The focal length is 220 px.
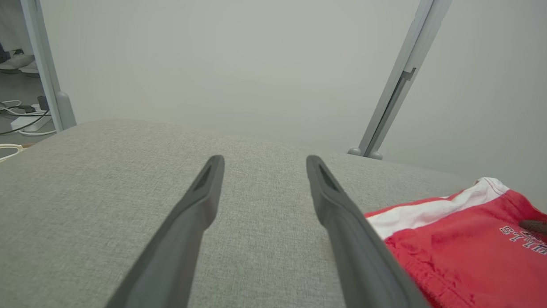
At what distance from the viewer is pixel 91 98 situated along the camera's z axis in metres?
0.68

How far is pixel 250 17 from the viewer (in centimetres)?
52.9

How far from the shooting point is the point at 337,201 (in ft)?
0.26

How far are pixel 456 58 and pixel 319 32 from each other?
359 millimetres

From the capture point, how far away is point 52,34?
58.5 centimetres

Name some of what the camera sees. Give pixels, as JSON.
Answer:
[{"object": "floor", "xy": [6, 83]}]

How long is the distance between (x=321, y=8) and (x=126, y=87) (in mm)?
605

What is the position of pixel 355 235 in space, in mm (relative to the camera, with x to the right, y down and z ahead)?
(25, 25, 66)

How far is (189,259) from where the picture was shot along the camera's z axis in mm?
67

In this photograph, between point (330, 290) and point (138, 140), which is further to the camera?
point (138, 140)

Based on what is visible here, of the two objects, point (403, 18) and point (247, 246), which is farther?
point (403, 18)

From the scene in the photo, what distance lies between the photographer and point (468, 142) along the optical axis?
2.125 ft

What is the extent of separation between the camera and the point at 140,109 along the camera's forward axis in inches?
26.98

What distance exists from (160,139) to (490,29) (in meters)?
0.77

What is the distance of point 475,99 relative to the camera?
0.58m

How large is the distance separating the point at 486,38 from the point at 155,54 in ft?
2.84

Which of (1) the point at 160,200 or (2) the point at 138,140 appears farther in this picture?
(2) the point at 138,140

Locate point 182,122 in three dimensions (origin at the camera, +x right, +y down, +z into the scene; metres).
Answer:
(-0.295, -0.101, 0.695)
